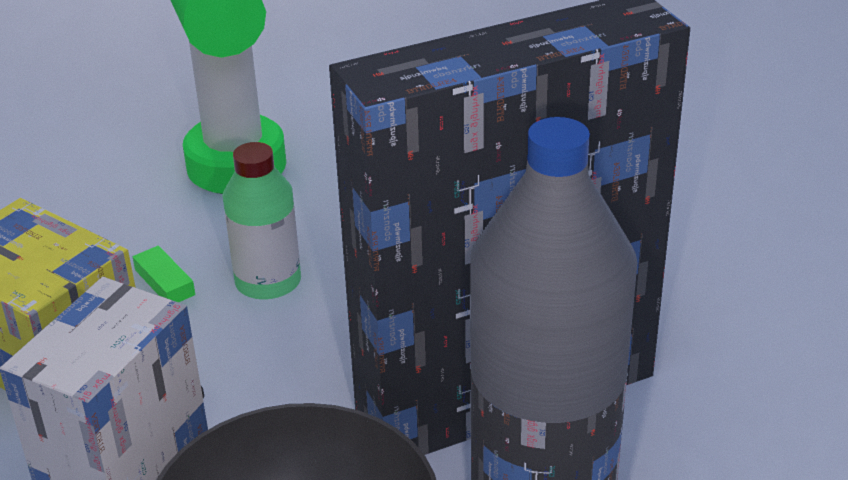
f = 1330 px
the bottle @ (x=550, y=321) depth: 67.1 centimetres
range to the box @ (x=462, y=161): 77.9 centimetres
the block @ (x=163, y=274) z-depth: 105.4 centimetres
estimated 3D distance, the block @ (x=163, y=274) to the bottle @ (x=550, y=321): 46.9 centimetres
point (x=299, y=411) z-depth: 85.5 centimetres
depth at point (x=390, y=26): 140.9 centimetres
